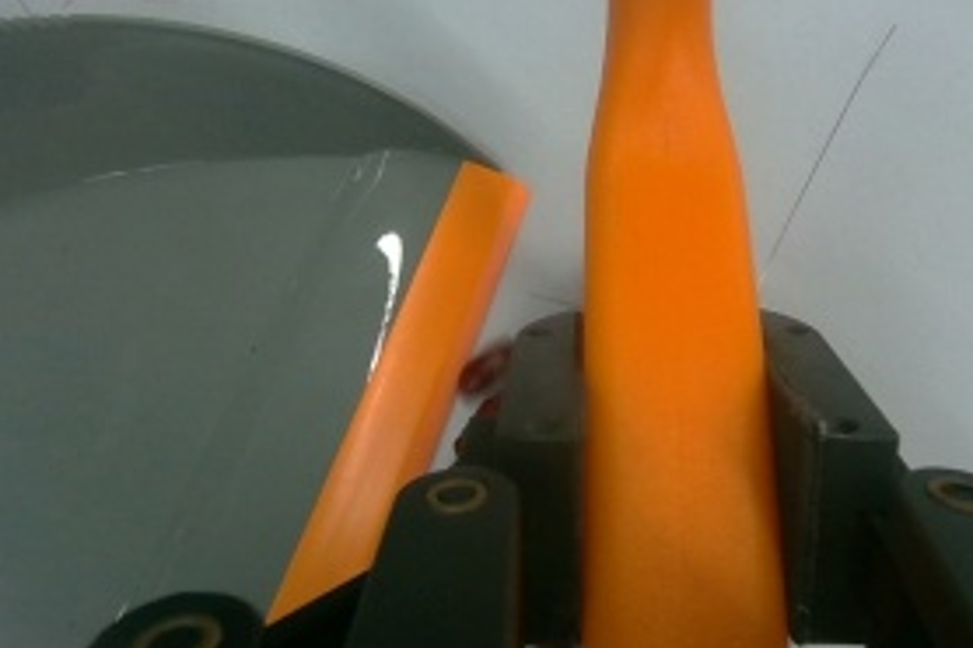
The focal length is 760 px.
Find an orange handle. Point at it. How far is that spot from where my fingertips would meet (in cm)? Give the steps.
Where the fingertips would meet: pixel (653, 376), depth ≈ 11.2 cm
Orange handle: pixel (684, 597), depth ≈ 7.8 cm
Ahead = object depth − fingertip depth = 7.8 − 11.2 = -3.4 cm
Right of the fingertips ≈ 0.1 cm
Down from the fingertips ≈ 2.1 cm
Distance = √(ahead² + right² + down²) = √((-3.4)² + 0.1² + 2.1²) = 4.0 cm
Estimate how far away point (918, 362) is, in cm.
16.7
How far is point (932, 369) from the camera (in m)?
0.166
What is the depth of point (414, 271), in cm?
17.3
